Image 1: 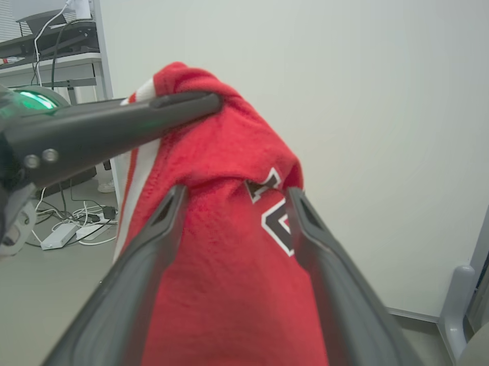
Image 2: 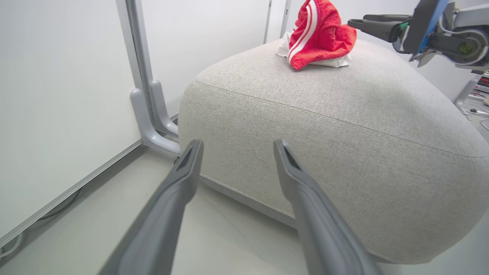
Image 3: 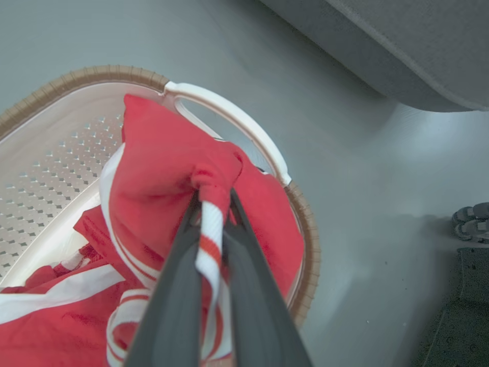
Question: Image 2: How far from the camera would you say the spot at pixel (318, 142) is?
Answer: Estimated at 28.2 centimeters.

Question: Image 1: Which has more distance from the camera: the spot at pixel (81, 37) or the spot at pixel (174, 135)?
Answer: The spot at pixel (81, 37), it's more distant.

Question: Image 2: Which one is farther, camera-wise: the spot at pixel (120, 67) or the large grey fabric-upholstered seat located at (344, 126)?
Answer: The more distant is the spot at pixel (120, 67).

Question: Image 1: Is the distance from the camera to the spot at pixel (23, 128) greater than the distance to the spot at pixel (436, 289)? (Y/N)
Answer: N

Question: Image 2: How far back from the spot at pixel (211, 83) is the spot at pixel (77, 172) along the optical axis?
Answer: About 7.6 centimeters further away.

